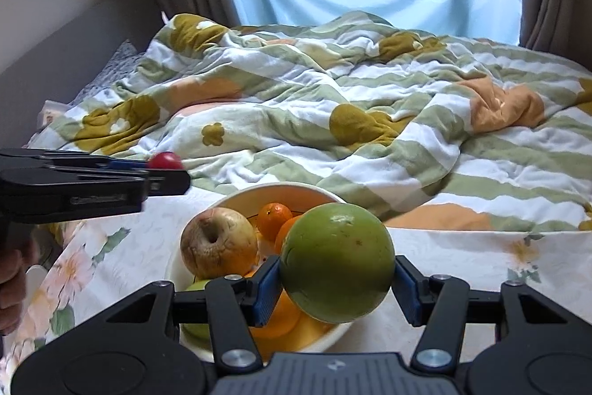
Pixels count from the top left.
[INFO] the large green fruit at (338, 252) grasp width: 4.2 centimetres.
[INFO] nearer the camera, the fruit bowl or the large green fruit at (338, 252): The large green fruit.
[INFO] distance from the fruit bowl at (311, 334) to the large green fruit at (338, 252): 17.3 centimetres.
